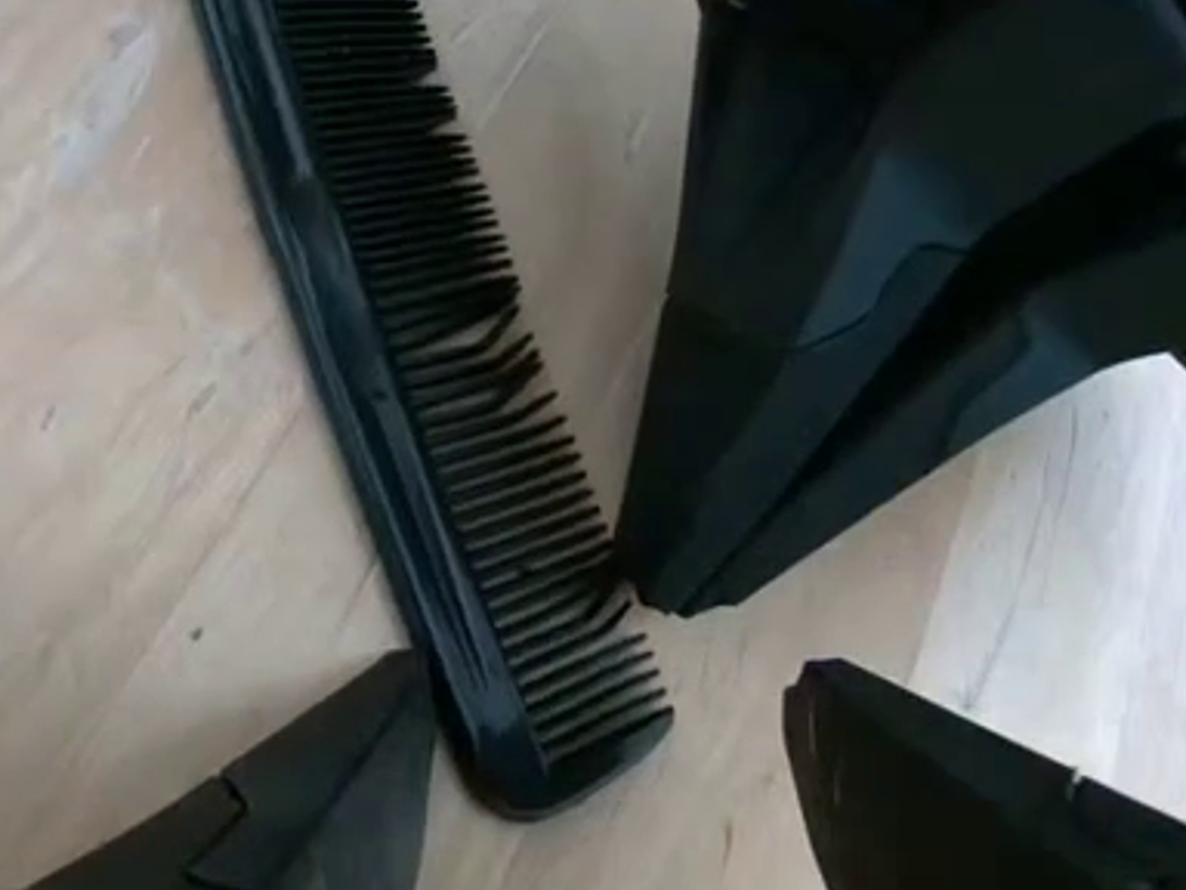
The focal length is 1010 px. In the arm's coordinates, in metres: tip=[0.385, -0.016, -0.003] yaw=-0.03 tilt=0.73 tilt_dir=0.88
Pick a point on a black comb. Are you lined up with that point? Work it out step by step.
Black comb: pixel (409, 301)
Spot straight below the gripper: (581, 694)
Gap right in the picture ≈ -0.022 m
Gap up in the picture ≈ 0.042 m
Picture right, in the arm's axes = (cos(yaw), sin(yaw)) = (cos(-0.03), sin(-0.03)) = (1.000, -0.030)
Picture up, in the arm's axes = (-sin(yaw), cos(yaw)) = (0.030, 1.000)
Move = gap right × picture right + gap up × picture up = -0.022 × (1.000, -0.030) + 0.042 × (0.030, 1.000) = (-0.021, 0.043) m
Goal = tip + move = (0.385, -0.016) + (-0.021, 0.043) = (0.364, 0.027) m
Length of the move = √((-0.021)² + 0.043²) = 0.048 m
Lined up (within 0.02 m)? 0.048 ≥ 0.02, so no
